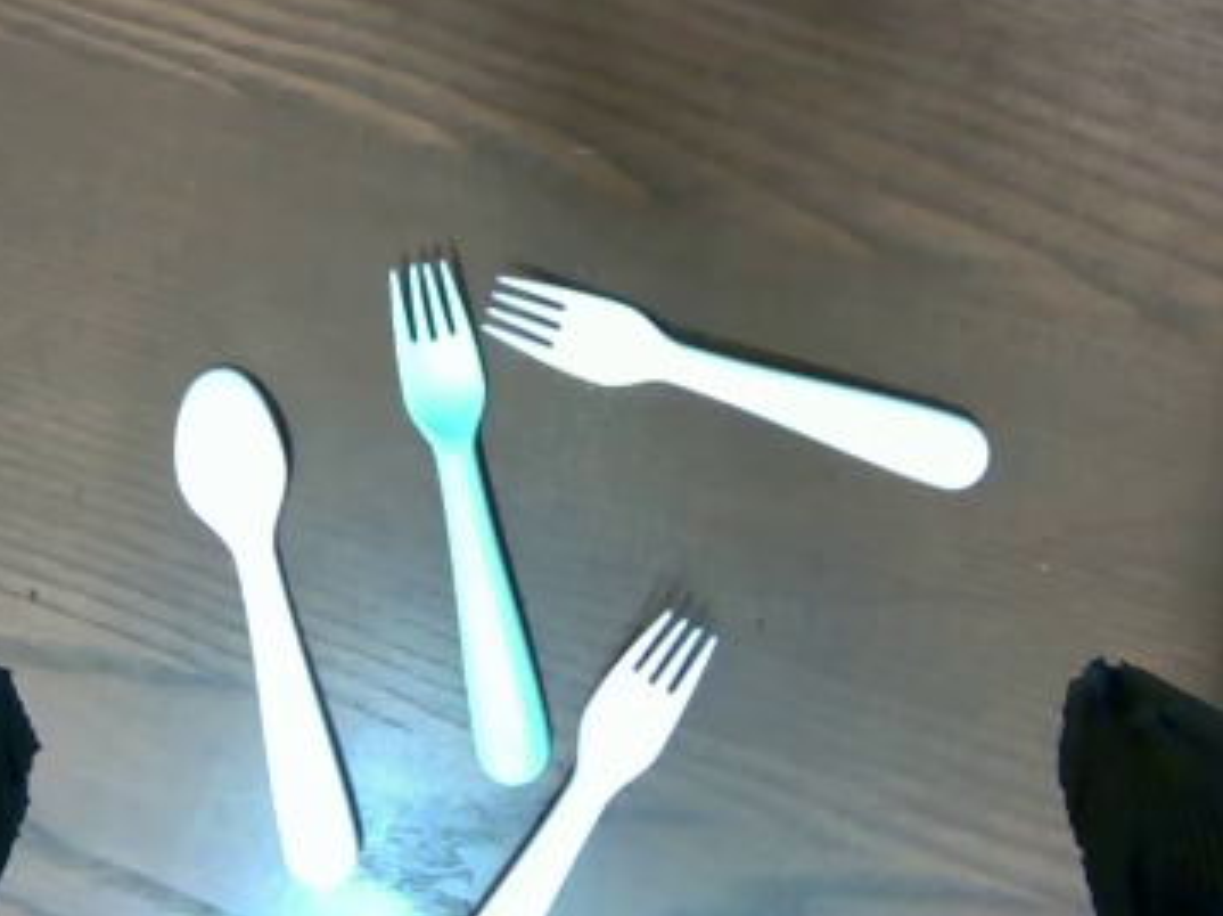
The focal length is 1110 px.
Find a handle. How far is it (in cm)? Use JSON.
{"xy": [510, 726], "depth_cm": 33.6}
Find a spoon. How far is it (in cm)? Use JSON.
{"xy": [230, 452], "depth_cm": 34.8}
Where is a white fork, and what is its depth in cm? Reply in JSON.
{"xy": [585, 333], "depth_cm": 35.0}
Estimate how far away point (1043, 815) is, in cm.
33.5
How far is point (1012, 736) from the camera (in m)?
0.338
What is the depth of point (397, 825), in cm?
33.8
